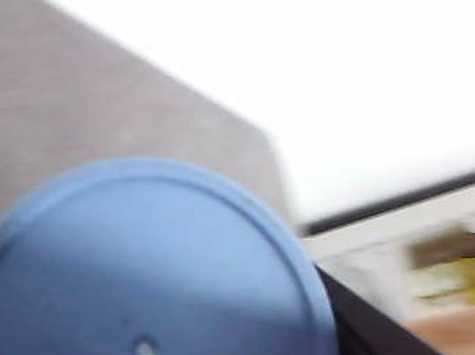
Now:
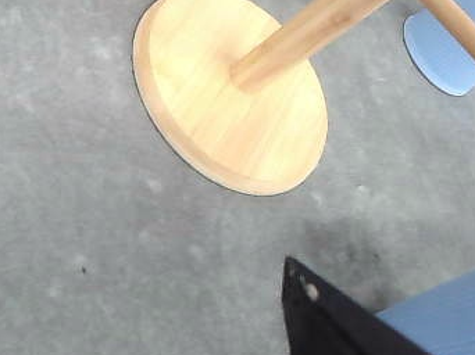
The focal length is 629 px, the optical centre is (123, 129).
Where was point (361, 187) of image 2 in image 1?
out of view
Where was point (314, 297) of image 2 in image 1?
on the gripper
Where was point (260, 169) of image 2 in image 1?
out of view
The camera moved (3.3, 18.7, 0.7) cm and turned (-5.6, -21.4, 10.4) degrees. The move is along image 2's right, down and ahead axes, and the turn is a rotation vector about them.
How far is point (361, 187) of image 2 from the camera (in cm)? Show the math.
In image 1: out of view, so can't triangulate
Estimated depth ≈ 45.0 cm
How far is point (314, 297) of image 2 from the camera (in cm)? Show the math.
In image 1: it moves with the camera, so can't triangulate
Estimated depth ≈ 10.8 cm
